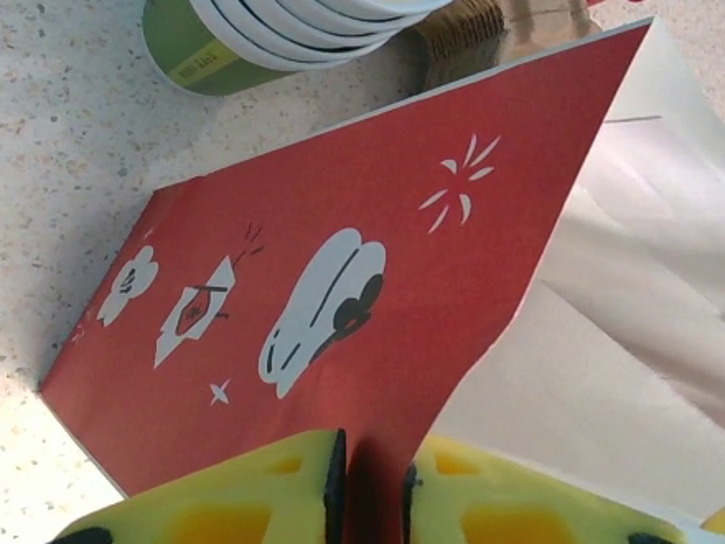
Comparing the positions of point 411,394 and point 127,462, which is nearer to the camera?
point 411,394

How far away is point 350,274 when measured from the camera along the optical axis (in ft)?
0.443

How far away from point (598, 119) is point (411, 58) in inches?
12.90

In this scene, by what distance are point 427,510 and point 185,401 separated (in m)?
0.109

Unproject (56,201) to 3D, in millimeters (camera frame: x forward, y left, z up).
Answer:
(294, 142, 33)

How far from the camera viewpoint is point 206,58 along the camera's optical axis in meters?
0.261

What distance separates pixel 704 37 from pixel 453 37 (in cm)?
39.6

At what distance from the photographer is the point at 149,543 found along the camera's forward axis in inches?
2.47

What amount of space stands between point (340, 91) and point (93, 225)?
162 mm

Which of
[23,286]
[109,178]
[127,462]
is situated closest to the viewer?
[127,462]

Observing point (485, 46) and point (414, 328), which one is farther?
point (485, 46)

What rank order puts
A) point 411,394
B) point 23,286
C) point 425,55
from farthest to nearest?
point 425,55 > point 23,286 > point 411,394

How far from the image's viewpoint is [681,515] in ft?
0.838

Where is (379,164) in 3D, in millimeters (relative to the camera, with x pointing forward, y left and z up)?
(151, -4, 26)

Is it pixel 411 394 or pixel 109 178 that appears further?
pixel 109 178

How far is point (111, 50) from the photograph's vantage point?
12.07 inches

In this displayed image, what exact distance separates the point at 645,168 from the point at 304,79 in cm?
26.3

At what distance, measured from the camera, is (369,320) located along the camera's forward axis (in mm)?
120

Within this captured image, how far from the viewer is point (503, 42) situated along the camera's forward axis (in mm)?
317

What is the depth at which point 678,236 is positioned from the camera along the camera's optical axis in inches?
6.36

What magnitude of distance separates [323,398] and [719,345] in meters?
0.165

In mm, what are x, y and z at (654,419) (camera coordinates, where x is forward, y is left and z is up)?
(266, -119, -60)

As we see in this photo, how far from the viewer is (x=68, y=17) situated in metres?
0.296
